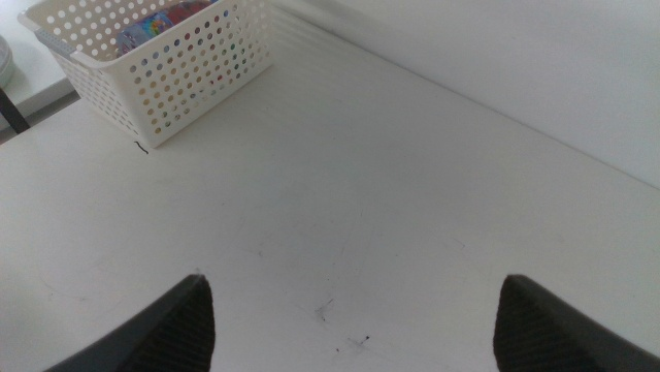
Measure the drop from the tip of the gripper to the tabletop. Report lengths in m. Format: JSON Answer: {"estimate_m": 0.332}
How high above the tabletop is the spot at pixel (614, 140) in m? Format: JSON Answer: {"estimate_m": 0.033}
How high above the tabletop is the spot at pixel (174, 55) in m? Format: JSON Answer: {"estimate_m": 0.119}
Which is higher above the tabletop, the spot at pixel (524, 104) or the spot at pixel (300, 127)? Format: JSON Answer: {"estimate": "spot at pixel (524, 104)"}
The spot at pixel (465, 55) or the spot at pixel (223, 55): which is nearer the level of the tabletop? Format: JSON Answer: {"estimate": "spot at pixel (465, 55)"}
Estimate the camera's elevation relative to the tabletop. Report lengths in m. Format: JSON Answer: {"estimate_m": 0.443}
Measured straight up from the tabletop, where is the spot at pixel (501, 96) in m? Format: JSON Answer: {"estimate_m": 0.021}
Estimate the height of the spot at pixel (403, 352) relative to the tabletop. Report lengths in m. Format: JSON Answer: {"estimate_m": 0.000}
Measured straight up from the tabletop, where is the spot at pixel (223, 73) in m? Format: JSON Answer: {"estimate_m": 0.051}
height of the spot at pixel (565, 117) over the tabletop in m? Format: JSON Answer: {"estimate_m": 0.034}
